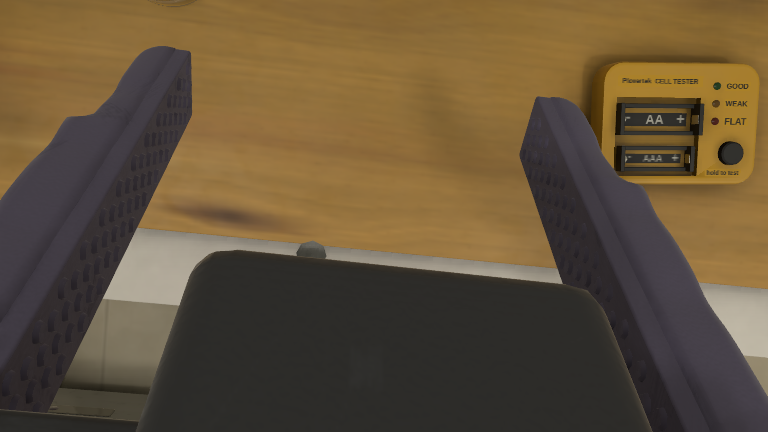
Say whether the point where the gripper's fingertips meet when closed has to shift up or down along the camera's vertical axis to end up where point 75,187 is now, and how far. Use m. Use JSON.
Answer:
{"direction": "down", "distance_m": 0.022}

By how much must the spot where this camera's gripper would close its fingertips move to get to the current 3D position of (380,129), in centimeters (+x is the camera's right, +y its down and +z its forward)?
(0.3, -3.4, 31.8)

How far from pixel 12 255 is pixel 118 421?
1.63 inches

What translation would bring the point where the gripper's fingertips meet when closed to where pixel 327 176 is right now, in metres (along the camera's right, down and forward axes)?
(-0.035, -0.001, 0.320)

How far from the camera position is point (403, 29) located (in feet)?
1.568

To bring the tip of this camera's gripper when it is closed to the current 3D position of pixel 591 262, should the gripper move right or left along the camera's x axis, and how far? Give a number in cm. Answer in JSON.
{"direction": "right", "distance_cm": 4.1}

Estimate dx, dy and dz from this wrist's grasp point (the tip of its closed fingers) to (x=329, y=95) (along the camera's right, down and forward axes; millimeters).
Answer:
(-33, -57, 313)

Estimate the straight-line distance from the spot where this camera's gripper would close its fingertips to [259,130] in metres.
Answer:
0.325

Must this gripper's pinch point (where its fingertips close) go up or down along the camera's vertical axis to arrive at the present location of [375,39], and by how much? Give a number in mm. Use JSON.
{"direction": "up", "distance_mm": 95}

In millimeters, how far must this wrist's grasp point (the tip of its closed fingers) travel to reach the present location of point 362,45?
324

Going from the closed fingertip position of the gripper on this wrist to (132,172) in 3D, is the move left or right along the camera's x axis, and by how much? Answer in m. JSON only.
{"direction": "left", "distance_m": 0.039}

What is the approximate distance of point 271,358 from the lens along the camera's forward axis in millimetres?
42

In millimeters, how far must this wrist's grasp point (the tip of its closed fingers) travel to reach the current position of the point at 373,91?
321

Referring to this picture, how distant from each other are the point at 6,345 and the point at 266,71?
0.411 m

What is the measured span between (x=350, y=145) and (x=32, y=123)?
21.6 cm

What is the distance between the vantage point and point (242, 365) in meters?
0.041

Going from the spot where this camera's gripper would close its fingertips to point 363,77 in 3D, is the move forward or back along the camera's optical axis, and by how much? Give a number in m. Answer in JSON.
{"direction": "forward", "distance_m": 0.313}

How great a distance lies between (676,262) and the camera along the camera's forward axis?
11.4 centimetres

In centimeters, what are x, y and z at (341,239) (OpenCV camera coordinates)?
(-3.0, 1.7, 49.2)

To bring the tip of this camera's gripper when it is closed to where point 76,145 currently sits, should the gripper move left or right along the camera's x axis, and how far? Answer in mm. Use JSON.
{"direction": "left", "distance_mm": 47}
